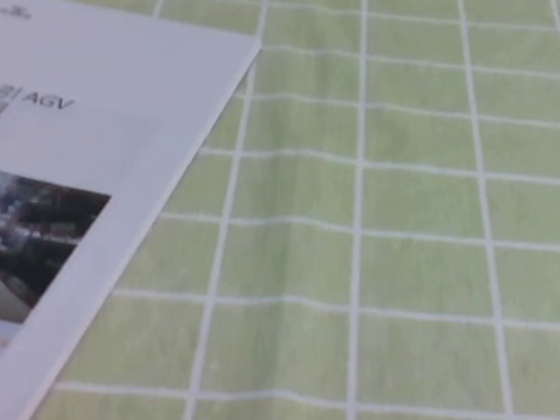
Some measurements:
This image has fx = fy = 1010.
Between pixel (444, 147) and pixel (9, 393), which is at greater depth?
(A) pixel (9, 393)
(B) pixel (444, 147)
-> (B) pixel (444, 147)
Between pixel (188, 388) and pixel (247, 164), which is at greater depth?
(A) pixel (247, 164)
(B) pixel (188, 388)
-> (A) pixel (247, 164)
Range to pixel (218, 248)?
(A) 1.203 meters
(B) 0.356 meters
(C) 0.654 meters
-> (B) 0.356 meters
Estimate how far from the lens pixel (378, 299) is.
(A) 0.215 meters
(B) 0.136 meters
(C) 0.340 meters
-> (C) 0.340 meters
